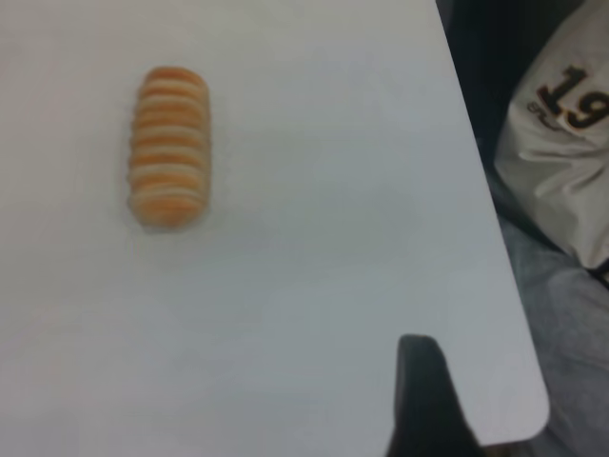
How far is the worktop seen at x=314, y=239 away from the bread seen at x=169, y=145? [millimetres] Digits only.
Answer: 140
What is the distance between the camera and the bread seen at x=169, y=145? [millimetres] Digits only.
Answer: 458
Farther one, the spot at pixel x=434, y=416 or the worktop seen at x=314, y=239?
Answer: worktop seen at x=314, y=239
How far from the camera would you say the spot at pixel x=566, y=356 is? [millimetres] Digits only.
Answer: 651
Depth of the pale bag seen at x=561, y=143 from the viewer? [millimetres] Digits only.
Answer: 662
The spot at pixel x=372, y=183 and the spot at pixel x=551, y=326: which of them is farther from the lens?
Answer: spot at pixel x=551, y=326
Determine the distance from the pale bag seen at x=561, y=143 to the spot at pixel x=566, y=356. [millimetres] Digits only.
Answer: 240
